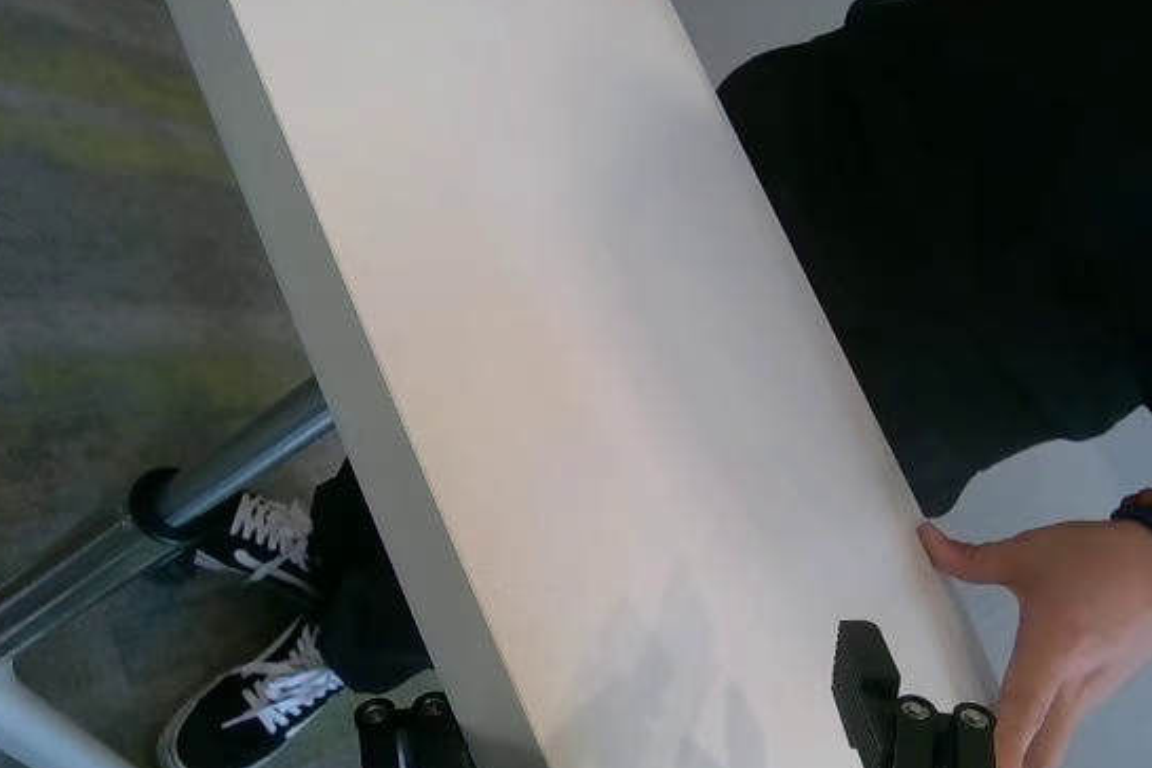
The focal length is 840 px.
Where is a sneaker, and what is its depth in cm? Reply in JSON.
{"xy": [235, 726], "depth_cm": 86.1}
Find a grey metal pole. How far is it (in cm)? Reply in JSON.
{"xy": [112, 547], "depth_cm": 49.7}
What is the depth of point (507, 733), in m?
0.138
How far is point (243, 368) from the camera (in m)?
1.128
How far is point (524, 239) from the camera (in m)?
0.209
